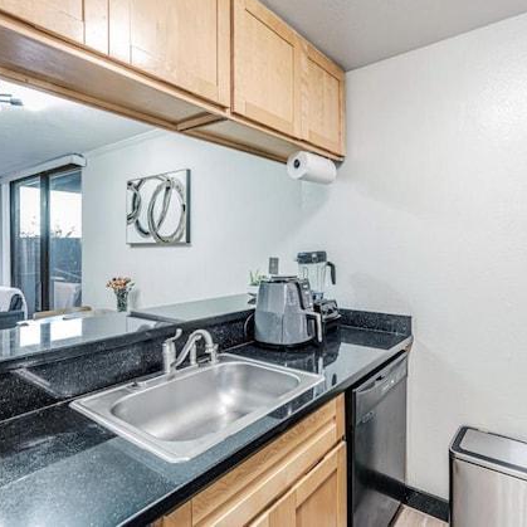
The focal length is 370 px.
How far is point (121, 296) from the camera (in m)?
3.299
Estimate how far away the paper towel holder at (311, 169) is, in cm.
185.2
